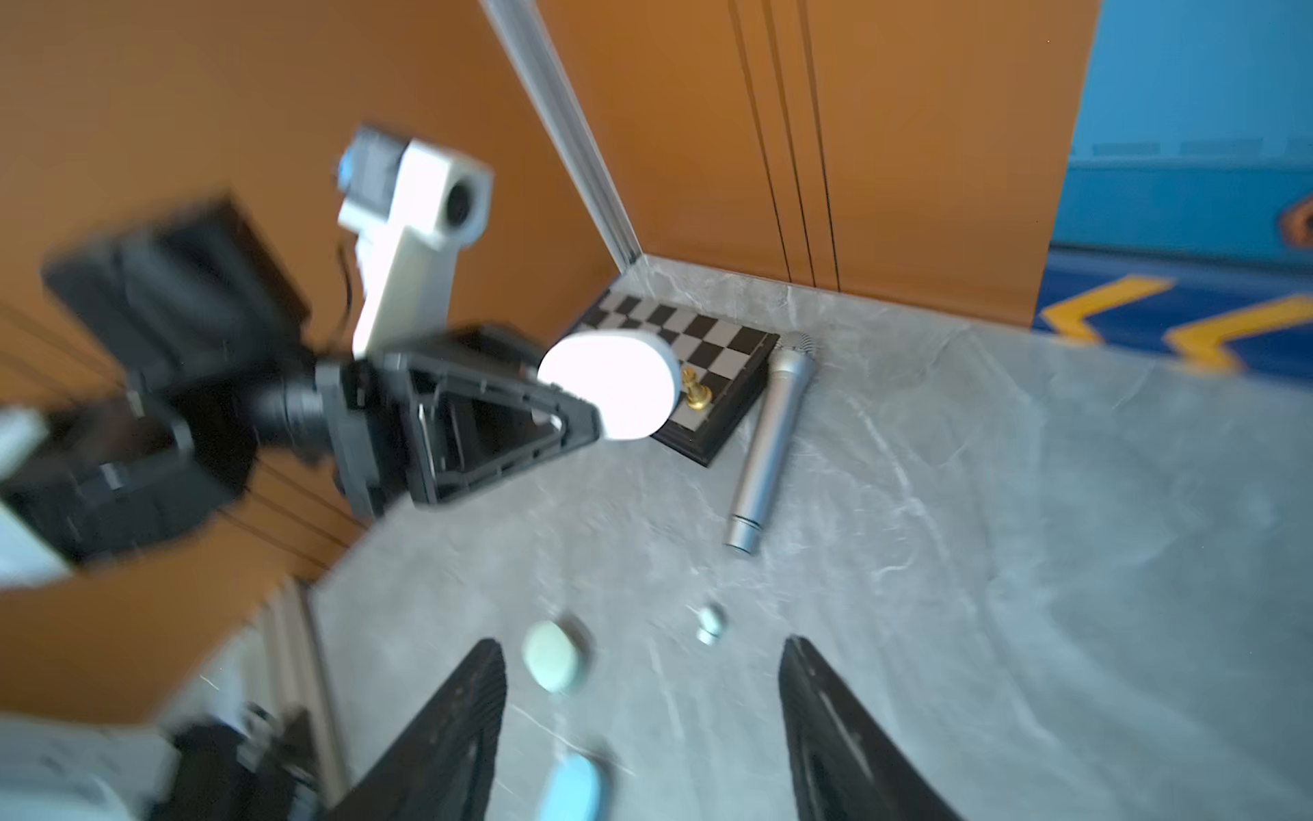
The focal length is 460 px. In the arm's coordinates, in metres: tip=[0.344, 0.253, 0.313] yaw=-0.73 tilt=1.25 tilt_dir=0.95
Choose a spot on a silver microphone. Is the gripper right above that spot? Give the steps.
Silver microphone: at (795, 349)
Where the gripper would land: (789, 802)
Error right in the image ≈ 0.089 m
Error up in the image ≈ 0.343 m
Image right, in the arm's axes = (cos(yaw), sin(yaw)) = (cos(-0.73), sin(-0.73)) = (0.745, -0.667)
Image up, in the arm's axes = (-sin(yaw), cos(yaw)) = (0.667, 0.745)
Move = error right × image right + error up × image up = 0.089 × (0.745, -0.667) + 0.343 × (0.667, 0.745) = (0.295, 0.196) m
New position = tip + move = (0.344, 0.253) + (0.295, 0.196) = (0.639, 0.449) m
Distance to move = √(0.295² + 0.196²) = 0.354 m
Lined up (within 0.02 m)? 0.354 ≥ 0.02, so no
